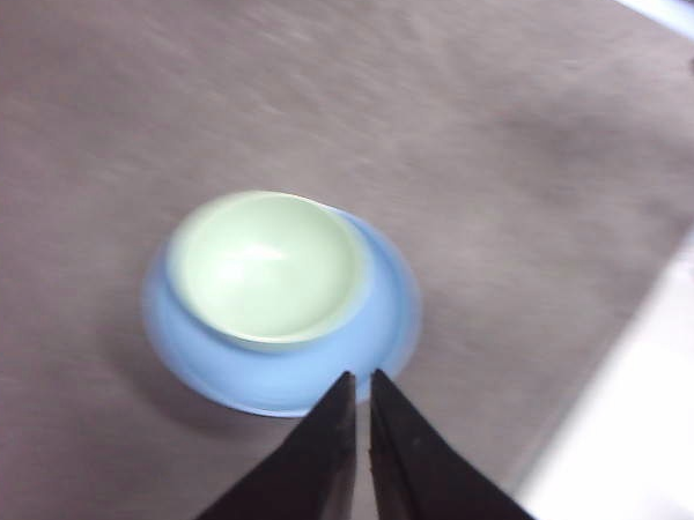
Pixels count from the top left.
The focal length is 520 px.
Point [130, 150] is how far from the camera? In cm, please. Approximately 52.1 cm
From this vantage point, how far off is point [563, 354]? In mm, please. Approximately 433 mm
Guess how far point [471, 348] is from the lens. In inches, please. Approximately 16.8 in
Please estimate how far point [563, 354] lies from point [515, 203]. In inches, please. Approximately 6.8 in
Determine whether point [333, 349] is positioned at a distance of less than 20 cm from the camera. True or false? False
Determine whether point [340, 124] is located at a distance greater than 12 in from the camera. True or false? True
